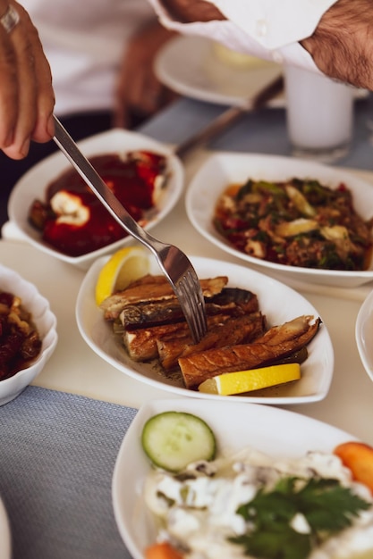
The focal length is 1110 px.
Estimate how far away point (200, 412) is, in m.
0.672
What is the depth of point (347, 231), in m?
0.844
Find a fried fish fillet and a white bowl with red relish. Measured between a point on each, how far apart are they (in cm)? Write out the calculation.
Fried fish fillet: at (250, 351), depth ≈ 71.9 cm
White bowl with red relish: at (94, 215), depth ≈ 90.1 cm
Gap in the image plane ≈ 15.2 cm
Depth gap = 90.1 − 71.9 = 18.2 cm
Total distance = √(gap in the image plane² + depth gap²) = √(15.2² + 18.2²) = 23.7 cm
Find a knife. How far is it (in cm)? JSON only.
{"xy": [231, 117], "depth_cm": 111.5}
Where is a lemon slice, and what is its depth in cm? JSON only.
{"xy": [250, 379], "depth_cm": 69.6}
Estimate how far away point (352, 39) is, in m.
0.821
